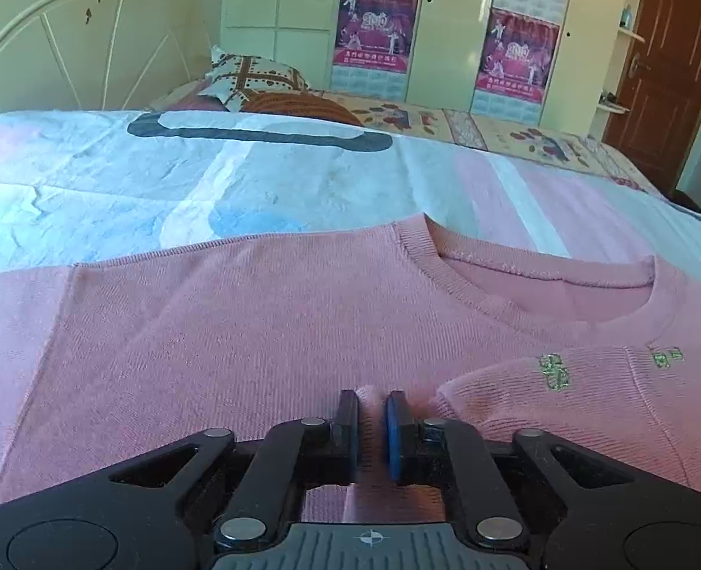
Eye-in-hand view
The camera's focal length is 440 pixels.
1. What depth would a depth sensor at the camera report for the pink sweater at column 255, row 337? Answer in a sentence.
It's roughly 0.17 m from the lens.
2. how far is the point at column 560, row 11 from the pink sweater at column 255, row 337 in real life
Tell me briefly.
Around 2.42 m.
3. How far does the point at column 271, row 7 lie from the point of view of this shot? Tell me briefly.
Somewhere near 1.88 m.
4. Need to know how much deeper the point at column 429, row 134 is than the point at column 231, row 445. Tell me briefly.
By about 1.28 m.
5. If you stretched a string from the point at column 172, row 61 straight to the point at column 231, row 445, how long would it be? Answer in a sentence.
They're about 1.78 m apart.
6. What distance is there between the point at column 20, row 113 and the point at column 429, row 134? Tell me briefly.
Just about 1.22 m.
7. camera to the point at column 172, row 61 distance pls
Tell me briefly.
Maybe 1.46 m.
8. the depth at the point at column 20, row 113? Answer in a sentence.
That's 0.38 m.
